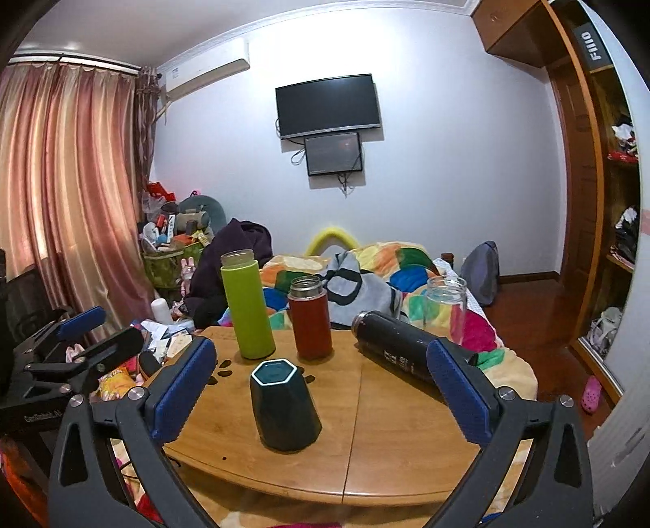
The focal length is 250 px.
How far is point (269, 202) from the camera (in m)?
1.911
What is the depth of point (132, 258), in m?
1.599
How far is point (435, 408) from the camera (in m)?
0.250
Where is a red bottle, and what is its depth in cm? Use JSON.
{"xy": [308, 295], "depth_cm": 36.7}
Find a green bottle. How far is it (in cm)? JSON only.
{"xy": [240, 268], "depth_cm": 36.6}
